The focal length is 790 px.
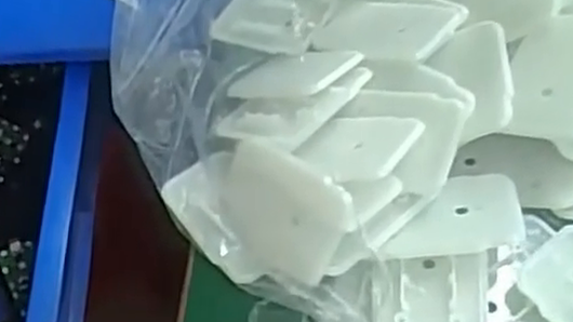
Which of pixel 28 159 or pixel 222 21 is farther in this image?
pixel 28 159

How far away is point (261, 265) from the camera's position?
334 millimetres

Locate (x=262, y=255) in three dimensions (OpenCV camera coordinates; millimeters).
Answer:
(-11, 40, 335)

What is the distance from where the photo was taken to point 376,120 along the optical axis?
1.160 ft

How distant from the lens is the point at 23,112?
2.149ft

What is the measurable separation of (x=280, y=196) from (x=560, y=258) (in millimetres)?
114

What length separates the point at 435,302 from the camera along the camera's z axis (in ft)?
1.034

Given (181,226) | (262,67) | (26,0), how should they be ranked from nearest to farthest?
(181,226) → (262,67) → (26,0)

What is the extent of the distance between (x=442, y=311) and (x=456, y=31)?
13.8cm

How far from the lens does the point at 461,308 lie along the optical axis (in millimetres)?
310

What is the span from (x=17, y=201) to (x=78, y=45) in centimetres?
14.1

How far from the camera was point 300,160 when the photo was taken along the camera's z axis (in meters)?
0.338

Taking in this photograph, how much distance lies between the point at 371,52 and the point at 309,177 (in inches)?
3.32

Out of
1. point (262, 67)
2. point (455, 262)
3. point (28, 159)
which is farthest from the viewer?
point (28, 159)

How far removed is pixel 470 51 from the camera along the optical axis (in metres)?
0.373

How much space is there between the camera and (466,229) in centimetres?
32.7

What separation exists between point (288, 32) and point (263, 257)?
13.6 centimetres

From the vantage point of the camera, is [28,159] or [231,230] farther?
[28,159]

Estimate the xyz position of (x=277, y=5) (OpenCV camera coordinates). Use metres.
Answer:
(-0.005, -0.084, 0.430)

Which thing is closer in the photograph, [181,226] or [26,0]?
[181,226]

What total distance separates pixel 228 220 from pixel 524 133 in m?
0.130

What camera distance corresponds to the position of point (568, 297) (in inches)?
12.59

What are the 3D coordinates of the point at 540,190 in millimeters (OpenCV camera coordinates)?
(108, 13, 351)
